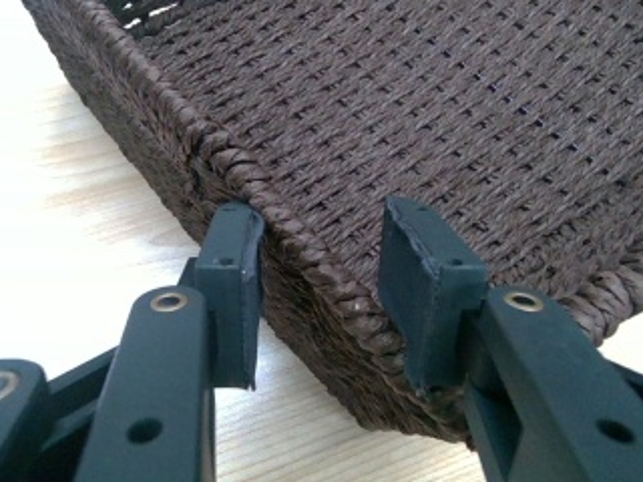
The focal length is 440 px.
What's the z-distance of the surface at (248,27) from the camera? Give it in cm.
26.5 centimeters
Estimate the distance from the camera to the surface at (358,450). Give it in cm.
18.7 centimeters
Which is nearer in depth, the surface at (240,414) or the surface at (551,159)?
the surface at (240,414)
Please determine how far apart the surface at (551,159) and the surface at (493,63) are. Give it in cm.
7.1 centimeters
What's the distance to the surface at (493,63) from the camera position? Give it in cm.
25.7 centimeters
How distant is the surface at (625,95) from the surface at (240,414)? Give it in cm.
26.5 centimeters
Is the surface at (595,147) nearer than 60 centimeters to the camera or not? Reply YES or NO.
YES
